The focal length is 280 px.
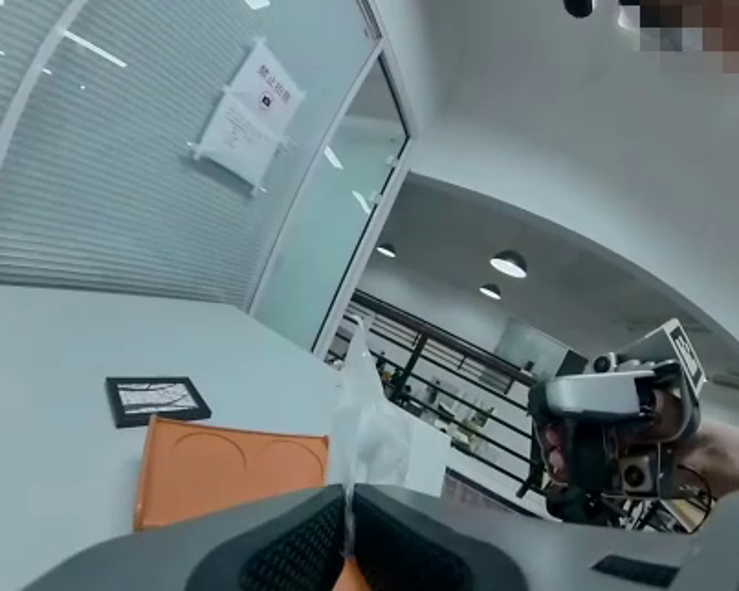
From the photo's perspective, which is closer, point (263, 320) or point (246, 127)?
point (246, 127)

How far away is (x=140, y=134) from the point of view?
0.605 m

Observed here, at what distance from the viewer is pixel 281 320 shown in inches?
67.01

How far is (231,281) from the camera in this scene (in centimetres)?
115.5

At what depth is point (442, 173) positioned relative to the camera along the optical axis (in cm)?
220.7

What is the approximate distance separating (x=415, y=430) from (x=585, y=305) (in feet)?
17.658

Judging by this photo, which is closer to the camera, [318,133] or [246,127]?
[246,127]

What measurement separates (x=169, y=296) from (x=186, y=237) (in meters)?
0.227

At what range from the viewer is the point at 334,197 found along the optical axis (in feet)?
5.556

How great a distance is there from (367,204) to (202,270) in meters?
1.409

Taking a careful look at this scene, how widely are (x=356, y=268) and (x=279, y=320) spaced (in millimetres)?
811

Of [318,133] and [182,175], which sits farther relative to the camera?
[318,133]

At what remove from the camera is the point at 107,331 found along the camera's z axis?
459 millimetres

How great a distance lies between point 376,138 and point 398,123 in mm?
330

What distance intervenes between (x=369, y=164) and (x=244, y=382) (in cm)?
177.2

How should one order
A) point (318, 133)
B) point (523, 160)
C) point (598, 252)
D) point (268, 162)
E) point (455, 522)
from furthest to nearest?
point (523, 160), point (598, 252), point (318, 133), point (268, 162), point (455, 522)

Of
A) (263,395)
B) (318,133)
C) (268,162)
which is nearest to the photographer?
(263,395)

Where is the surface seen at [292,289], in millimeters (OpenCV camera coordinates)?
(-472, -46, 1675)

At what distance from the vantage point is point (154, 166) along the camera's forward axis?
68.5 cm

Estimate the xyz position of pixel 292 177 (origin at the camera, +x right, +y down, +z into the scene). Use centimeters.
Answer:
(-34.6, -55.6, 123.4)

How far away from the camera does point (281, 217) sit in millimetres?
1277

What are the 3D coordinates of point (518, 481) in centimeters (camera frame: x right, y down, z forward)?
(121.7, 142.7, 176.4)

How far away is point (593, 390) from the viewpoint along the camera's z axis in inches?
5.90
